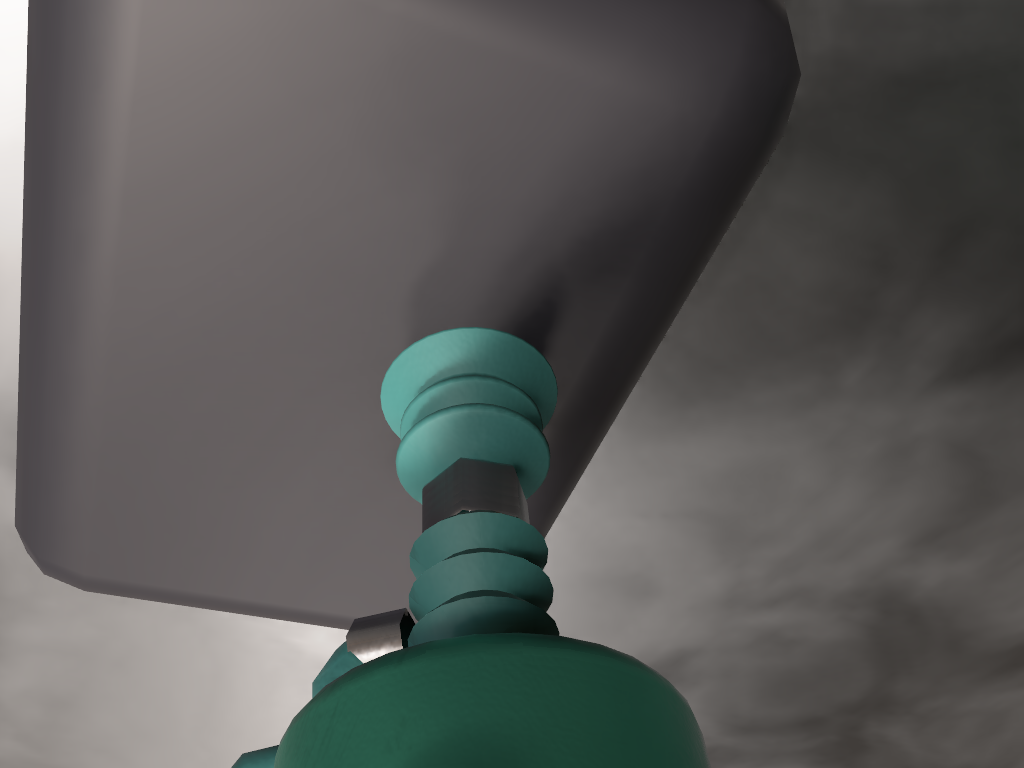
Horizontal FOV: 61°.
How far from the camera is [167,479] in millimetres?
128

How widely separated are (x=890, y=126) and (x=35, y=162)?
119 mm

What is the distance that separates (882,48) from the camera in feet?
0.411

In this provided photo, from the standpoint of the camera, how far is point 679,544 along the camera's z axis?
195 millimetres

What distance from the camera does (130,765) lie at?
239 mm

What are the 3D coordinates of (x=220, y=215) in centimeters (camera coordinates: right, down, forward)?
(-3.4, -2.0, 10.2)

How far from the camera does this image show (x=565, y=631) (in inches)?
8.39

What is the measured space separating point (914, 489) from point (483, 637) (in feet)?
0.485

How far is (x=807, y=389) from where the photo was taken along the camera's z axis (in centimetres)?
16.7

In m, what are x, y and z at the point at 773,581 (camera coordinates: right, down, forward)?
(0.062, 0.047, 0.206)

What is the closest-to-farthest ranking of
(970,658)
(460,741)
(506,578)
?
(460,741) → (506,578) → (970,658)

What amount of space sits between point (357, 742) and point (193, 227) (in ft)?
0.209

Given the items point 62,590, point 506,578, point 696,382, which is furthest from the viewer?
point 62,590

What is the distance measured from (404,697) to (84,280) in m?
0.070

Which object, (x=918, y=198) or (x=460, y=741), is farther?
(x=918, y=198)

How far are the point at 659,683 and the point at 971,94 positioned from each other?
10.6 centimetres

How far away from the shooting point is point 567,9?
0.299ft

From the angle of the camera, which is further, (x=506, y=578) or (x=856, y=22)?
(x=856, y=22)

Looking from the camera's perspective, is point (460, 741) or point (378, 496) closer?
point (460, 741)

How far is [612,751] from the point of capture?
6.5 centimetres

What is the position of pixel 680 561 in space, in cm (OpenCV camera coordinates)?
(3.9, 4.1, 19.9)

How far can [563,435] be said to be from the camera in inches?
5.11

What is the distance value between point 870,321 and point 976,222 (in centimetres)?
2.4
